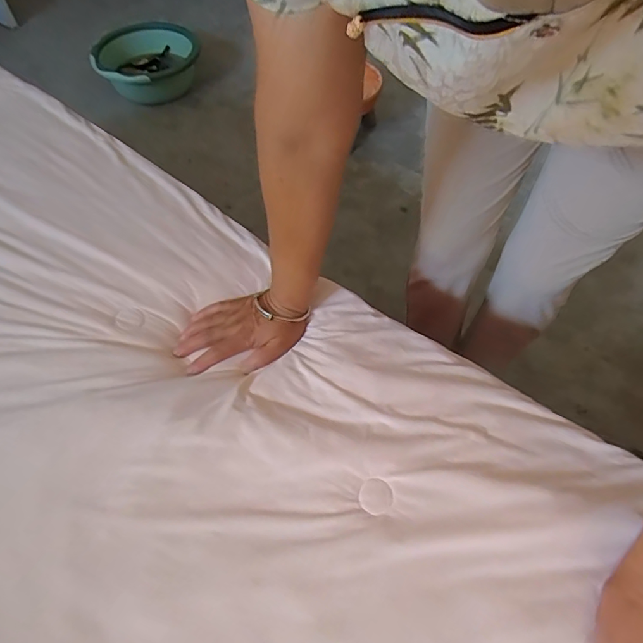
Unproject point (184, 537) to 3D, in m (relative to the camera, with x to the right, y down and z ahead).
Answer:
(-0.124, 0.196, 0.412)

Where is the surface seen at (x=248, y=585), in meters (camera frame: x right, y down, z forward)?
(-0.063, 0.226, 0.389)

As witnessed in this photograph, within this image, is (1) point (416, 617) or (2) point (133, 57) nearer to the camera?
(1) point (416, 617)

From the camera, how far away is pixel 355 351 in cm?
52.6

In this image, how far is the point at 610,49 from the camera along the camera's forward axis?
0.22m

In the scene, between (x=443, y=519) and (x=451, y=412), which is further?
(x=451, y=412)

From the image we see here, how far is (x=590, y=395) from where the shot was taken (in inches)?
41.18

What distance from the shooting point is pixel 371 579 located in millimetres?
399

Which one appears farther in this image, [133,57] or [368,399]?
[133,57]

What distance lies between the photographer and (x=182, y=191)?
668 millimetres

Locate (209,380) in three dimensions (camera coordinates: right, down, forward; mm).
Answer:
(-128, 68, 523)

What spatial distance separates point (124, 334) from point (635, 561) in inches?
21.92

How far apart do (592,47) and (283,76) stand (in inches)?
8.24

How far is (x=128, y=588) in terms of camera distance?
0.39 meters

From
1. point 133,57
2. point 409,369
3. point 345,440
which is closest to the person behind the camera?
point 345,440

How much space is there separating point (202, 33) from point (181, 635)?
6.067 ft

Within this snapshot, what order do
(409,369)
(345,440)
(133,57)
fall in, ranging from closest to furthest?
(345,440), (409,369), (133,57)

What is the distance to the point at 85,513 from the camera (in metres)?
0.44

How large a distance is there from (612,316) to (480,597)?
1009mm

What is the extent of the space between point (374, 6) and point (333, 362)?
34.7cm

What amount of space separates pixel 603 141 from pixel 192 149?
1.46 metres

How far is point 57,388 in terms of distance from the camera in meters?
0.51

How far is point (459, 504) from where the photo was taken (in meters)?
0.43
